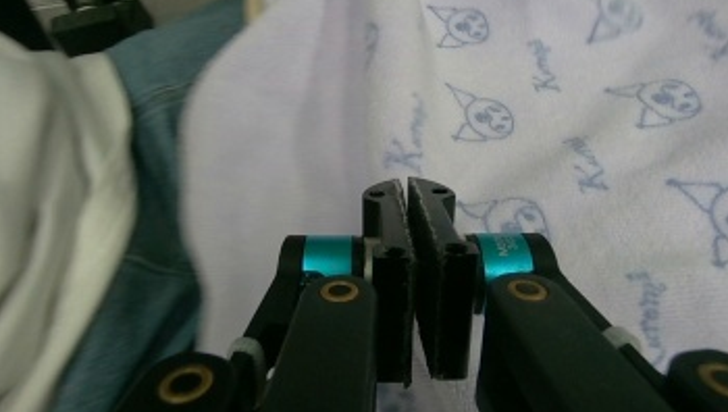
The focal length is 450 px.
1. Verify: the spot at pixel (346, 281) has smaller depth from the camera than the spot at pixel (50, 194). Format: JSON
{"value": true}
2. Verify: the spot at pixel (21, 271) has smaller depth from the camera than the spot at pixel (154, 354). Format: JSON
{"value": true}
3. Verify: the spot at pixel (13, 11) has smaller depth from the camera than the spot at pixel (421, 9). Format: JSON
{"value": false}
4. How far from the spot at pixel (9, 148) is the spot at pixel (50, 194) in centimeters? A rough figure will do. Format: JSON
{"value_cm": 3}
